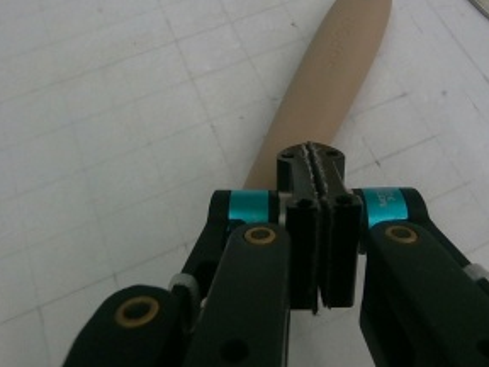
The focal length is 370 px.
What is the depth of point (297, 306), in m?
0.075
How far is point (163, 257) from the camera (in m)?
0.118
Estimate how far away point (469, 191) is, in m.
0.124
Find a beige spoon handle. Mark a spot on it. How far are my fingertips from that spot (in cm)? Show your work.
Where the fingertips would meet: at (297, 184), depth ≈ 11.2 cm
Beige spoon handle: at (338, 56), depth ≈ 11.7 cm
Ahead = object depth − fingertip depth = 11.7 − 11.2 = 0.5 cm
Right of the fingertips ≈ 1.4 cm
Down from the fingertips ≈ -4.0 cm
Distance = √(ahead² + right² + down²) = √(0.5² + 1.4² + (-4.0)²) = 4.3 cm
